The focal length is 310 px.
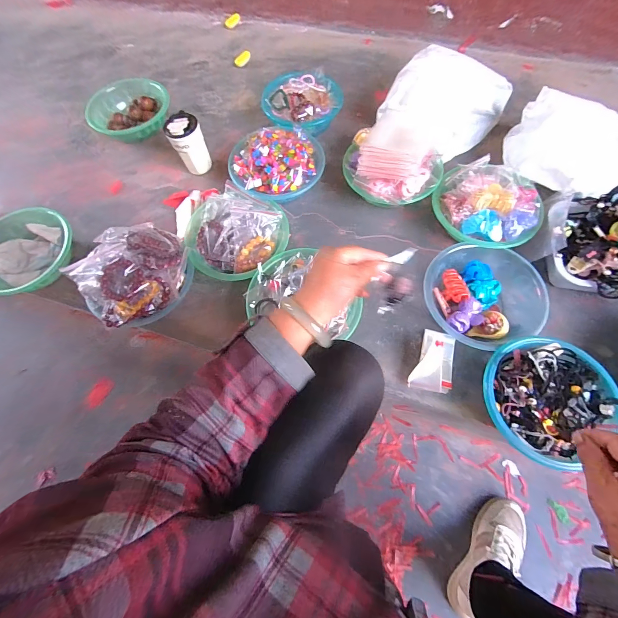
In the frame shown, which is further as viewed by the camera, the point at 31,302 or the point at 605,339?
the point at 31,302

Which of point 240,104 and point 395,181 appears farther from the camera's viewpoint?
point 240,104

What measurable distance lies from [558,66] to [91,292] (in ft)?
4.805

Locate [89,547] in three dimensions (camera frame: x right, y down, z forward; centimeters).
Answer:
(-10.5, 11.4, 14.7)

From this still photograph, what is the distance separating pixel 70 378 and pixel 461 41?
1631 mm

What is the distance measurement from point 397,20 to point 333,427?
133.7cm

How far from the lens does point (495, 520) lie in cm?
66.3

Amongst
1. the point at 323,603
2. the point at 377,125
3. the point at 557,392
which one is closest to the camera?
the point at 323,603

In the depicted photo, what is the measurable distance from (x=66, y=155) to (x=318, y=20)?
973 millimetres

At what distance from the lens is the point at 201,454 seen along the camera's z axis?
30.3 centimetres

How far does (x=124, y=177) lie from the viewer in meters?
0.863

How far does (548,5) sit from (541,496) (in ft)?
4.514

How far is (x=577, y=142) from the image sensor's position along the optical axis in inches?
30.72

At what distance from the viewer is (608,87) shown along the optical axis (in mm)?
999

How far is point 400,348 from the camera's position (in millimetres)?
675

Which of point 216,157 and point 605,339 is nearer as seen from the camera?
point 605,339

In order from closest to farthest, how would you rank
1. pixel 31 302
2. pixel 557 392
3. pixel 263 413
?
pixel 263 413 → pixel 557 392 → pixel 31 302

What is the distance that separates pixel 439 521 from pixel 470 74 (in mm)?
1163

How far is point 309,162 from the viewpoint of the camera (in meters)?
0.782

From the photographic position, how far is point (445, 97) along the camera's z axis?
2.766ft

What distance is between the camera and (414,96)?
82.0 centimetres

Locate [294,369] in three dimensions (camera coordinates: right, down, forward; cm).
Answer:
(-1.5, 6.4, 32.7)

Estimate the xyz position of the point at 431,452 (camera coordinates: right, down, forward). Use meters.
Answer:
(0.298, 0.349, 0.755)
